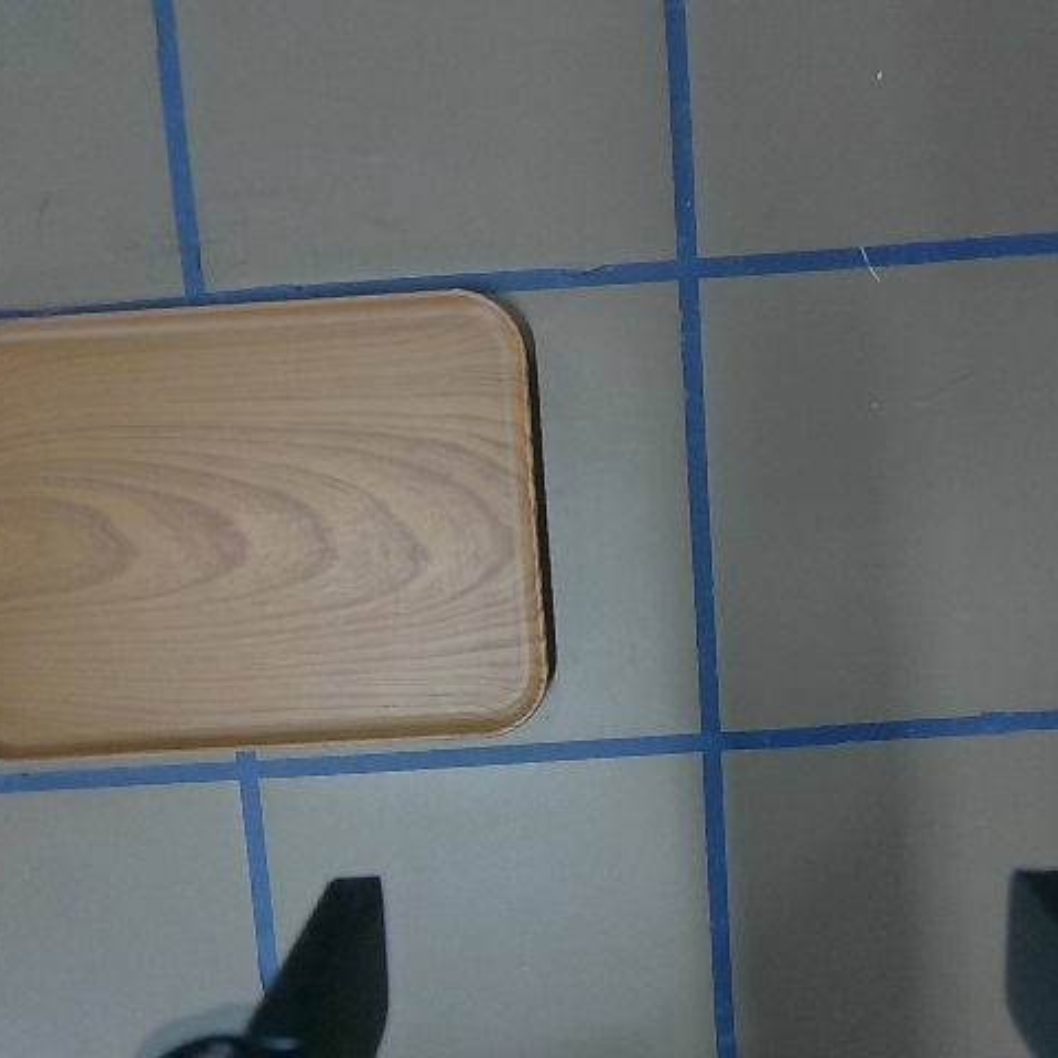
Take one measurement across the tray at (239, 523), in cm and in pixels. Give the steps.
True size ≈ 22.2 cm
Edges: (212, 307), (240, 744)
Size in the image = √((240 - 212)² + (744 - 307)²) = 438 px
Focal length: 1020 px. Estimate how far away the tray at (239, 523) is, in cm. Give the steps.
Distance from the camera = focal length × true size / size in the image = 1020 × 22.2 / 438 = 51.7 cm
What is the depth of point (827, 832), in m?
0.533
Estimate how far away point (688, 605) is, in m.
0.517
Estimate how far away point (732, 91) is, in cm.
48.3
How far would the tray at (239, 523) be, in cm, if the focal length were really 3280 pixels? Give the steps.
Distance from the camera = focal length × true size / size in the image = 3280 × 22.2 / 438 = 166.2 cm
